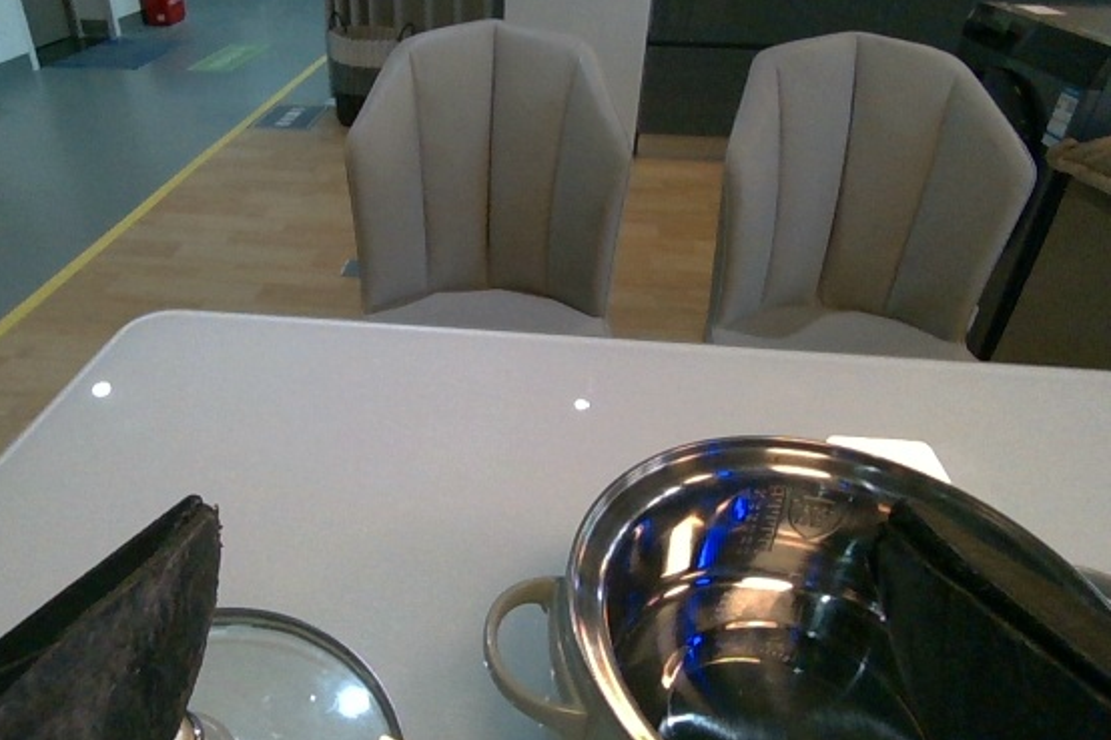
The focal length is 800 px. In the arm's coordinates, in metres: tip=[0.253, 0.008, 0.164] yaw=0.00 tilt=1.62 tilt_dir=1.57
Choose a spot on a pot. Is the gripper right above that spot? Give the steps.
Pot: at (600, 566)
Spot straight below the gripper: below the image
Offset right in the image ≈ 0.058 m
Offset up in the image ≈ 0.204 m
Image right, in the arm's axes = (cos(yaw), sin(yaw)) = (cos(0.00), sin(0.00)) = (1.000, 0.000)
Image up, in the arm's axes = (-sin(yaw), cos(yaw)) = (0.000, 1.000)
Move = offset right × image right + offset up × image up = 0.058 × (1.000, 0.000) + 0.204 × (0.000, 1.000) = (0.058, 0.204) m
Goal = tip + move = (0.253, 0.008) + (0.058, 0.204) = (0.311, 0.212) m
Length of the move = √(0.058² + 0.204²) = 0.212 m
Lined up (within 0.02 m)? 0.212 ≥ 0.02, so no
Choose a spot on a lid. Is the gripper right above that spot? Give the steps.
Lid: at (309, 702)
Spot straight below the gripper: below the image
Offset right in the image ≈ -0.092 m
Offset up in the image ≈ 0.239 m
Image right, in the arm's axes = (cos(yaw), sin(yaw)) = (cos(0.00), sin(0.00)) = (1.000, 0.000)
Image up, in the arm's axes = (-sin(yaw), cos(yaw)) = (0.000, 1.000)
Move = offset right × image right + offset up × image up = -0.092 × (1.000, 0.000) + 0.239 × (0.000, 1.000) = (-0.092, 0.239) m
Goal = tip + move = (0.253, 0.008) + (-0.092, 0.239) = (0.161, 0.247) m
Length of the move = √((-0.092)² + 0.239²) = 0.256 m
Lined up (within 0.02 m)? 0.256 ≥ 0.02, so no
